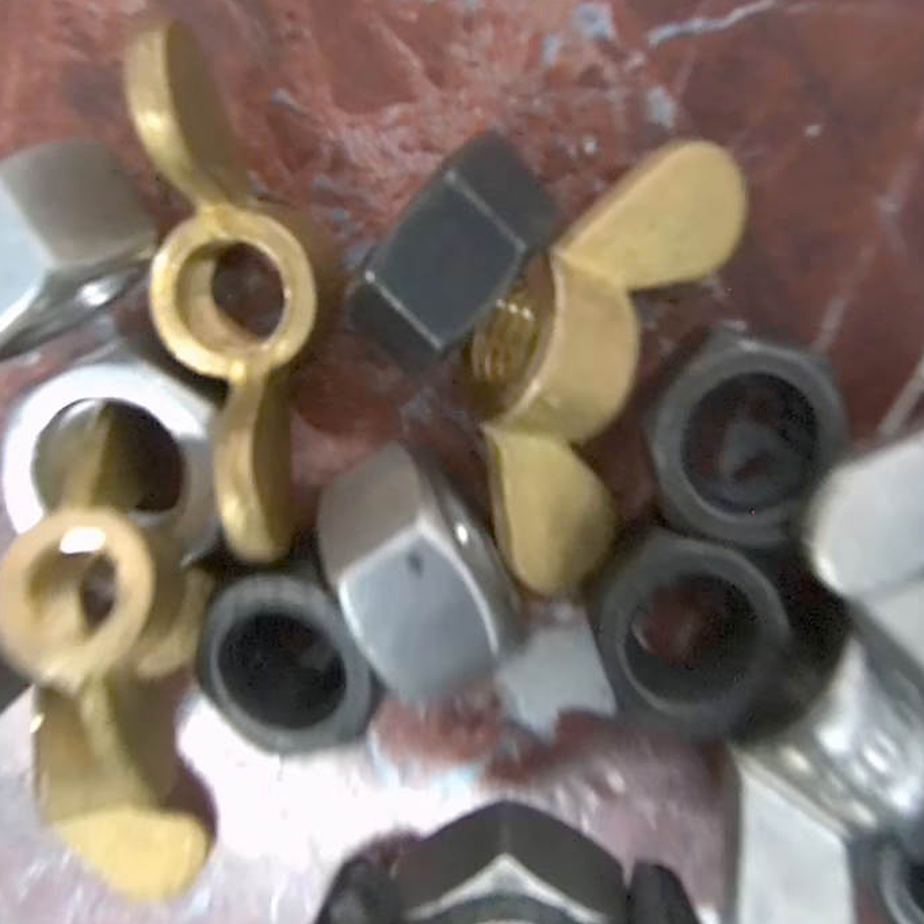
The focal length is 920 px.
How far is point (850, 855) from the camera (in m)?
0.10
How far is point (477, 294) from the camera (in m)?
0.09
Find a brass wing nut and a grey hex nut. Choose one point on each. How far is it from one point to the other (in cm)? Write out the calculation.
Brass wing nut: at (180, 118), depth ≈ 8.7 cm
Grey hex nut: at (478, 220), depth ≈ 8.5 cm
Gap across the image ≈ 3.0 cm
Depth gap = 8.7 - 8.5 = 0.2 cm
Total distance = √(gap across the image² + depth gap²) = √(3.0² + 0.2²) = 3.0 cm
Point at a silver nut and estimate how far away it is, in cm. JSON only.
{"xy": [8, 259], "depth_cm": 8.3}
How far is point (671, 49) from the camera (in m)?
0.10
